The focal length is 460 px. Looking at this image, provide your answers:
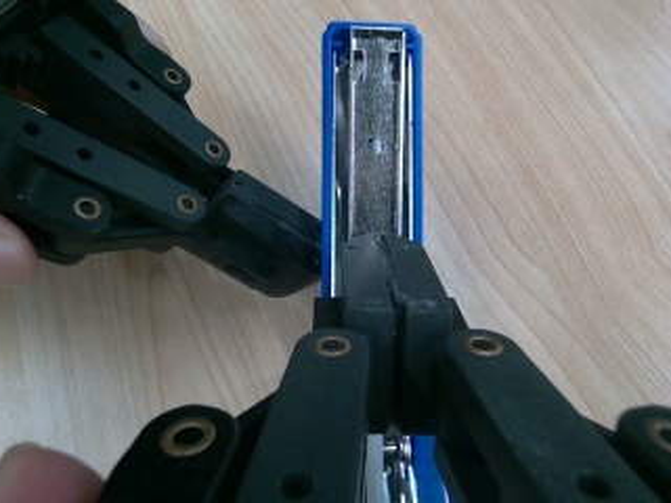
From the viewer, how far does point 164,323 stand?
0.154 meters

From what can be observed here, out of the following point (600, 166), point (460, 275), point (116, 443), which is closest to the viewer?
point (116, 443)

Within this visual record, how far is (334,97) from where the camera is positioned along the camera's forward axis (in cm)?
12.3

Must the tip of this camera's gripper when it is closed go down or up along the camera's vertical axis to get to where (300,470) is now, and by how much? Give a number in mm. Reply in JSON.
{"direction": "down", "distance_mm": 17}

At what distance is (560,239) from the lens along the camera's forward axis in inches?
6.93

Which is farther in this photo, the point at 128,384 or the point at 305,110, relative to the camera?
the point at 305,110

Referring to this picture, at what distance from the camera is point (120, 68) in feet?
0.357

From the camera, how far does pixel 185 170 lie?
12.0cm

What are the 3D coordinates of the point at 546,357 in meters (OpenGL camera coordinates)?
(0.073, -0.037, -0.156)

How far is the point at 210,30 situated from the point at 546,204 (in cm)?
17.0

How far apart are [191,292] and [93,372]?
39 mm

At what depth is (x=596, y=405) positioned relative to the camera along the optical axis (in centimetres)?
15.0

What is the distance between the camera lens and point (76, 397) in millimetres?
142

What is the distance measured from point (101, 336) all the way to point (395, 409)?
0.369ft

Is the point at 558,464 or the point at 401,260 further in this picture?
the point at 401,260

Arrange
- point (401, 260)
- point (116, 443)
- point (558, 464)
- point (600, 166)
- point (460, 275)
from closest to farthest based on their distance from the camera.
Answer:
1. point (558, 464)
2. point (401, 260)
3. point (116, 443)
4. point (460, 275)
5. point (600, 166)

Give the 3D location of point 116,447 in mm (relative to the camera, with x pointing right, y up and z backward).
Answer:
(-66, -59, -137)

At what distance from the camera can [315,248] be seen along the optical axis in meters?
0.116

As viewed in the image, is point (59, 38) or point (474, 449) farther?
point (59, 38)

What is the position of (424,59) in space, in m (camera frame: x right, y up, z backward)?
(0.042, 0.090, -0.213)

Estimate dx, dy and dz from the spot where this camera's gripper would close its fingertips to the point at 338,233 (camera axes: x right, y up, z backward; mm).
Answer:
(-10, 11, -1)

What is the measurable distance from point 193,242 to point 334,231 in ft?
0.115

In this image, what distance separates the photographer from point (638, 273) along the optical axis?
6.76 inches

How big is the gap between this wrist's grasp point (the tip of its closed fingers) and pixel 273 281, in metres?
0.032

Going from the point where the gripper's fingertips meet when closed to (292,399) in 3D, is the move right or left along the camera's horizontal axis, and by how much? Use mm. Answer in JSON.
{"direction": "left", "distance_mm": 16}

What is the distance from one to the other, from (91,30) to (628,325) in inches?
7.51

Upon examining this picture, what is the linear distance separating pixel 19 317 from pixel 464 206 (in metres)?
0.163
